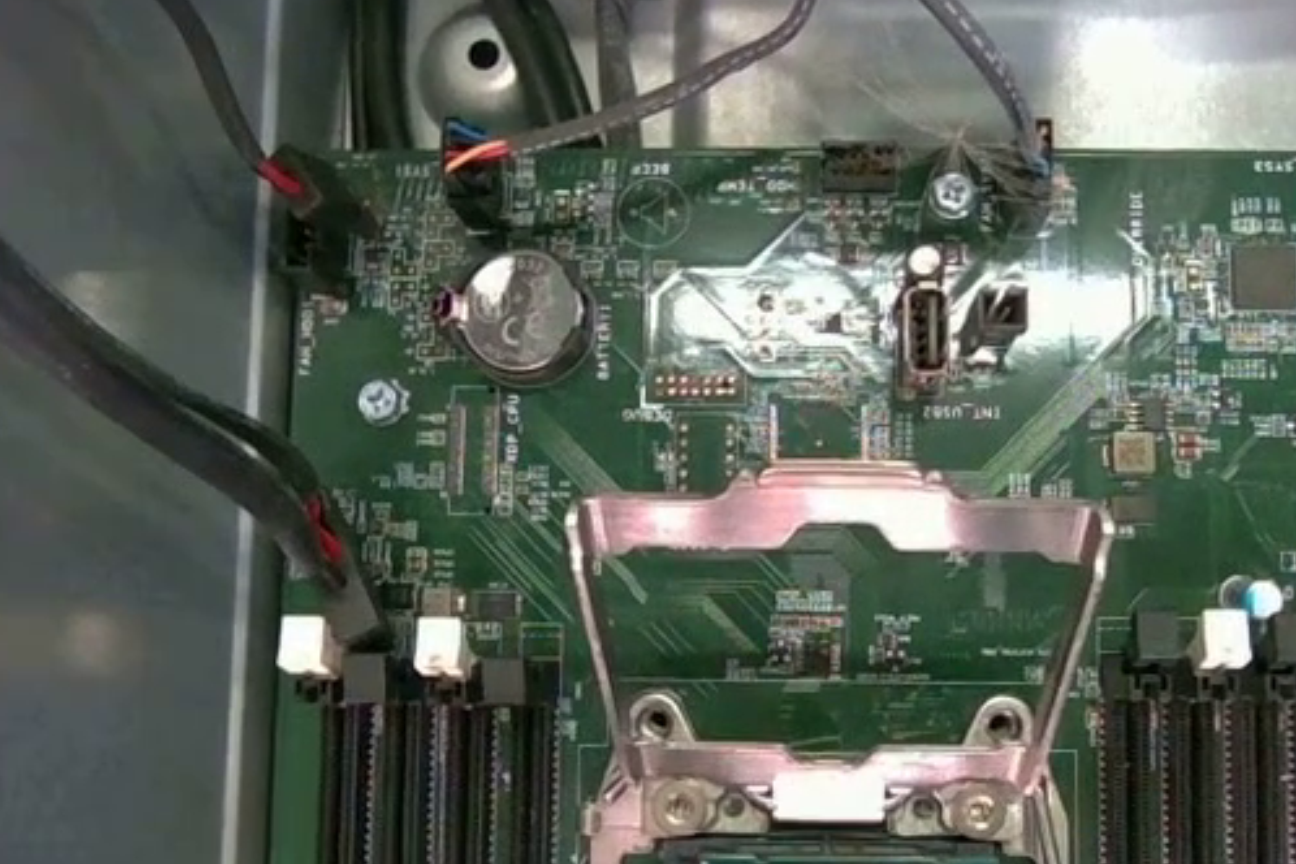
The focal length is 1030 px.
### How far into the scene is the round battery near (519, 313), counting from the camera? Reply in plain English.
The round battery near (519, 313) lies at roughly 16.5 centimeters from the camera.

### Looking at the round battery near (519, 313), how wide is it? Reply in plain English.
The real width of the round battery near (519, 313) is roughly 2.1 centimeters.

